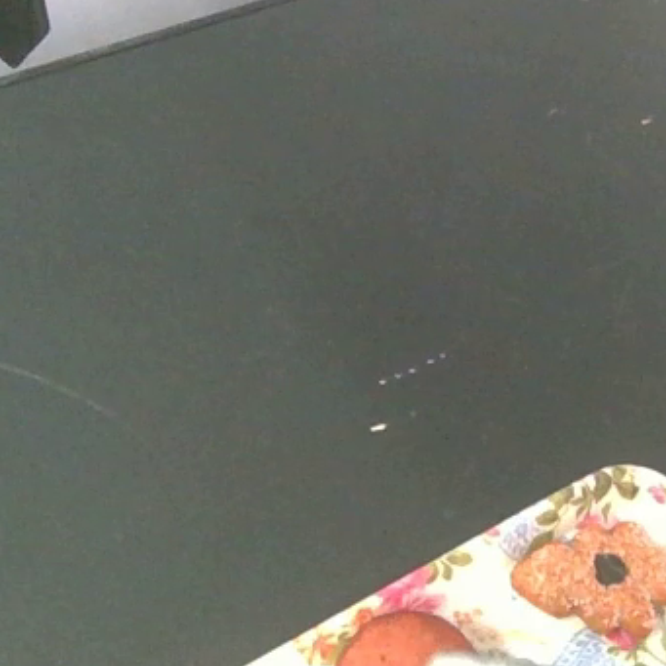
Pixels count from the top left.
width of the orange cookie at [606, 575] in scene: 0.040 m
